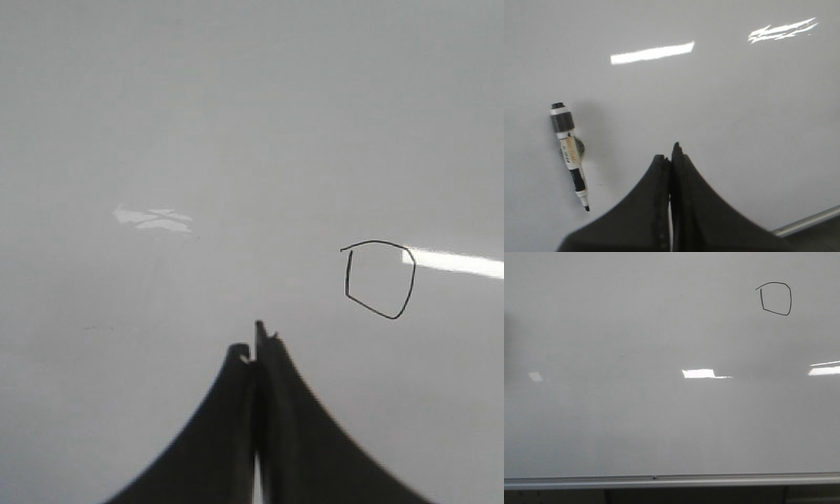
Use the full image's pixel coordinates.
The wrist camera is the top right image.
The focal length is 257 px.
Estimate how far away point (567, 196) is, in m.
0.34
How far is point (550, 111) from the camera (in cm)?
32.8
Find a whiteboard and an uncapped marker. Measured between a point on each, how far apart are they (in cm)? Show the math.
Whiteboard: at (740, 116), depth ≈ 39.8 cm
Uncapped marker: at (570, 148), depth ≈ 31.5 cm
Difference across the image ≈ 23.2 cm
Depth difference = 39.8 - 31.5 = 8.3 cm
Straight-line distance = √(difference across the image² + depth difference²) = √(23.2² + 8.3²) = 24.6 cm
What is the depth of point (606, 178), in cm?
35.8
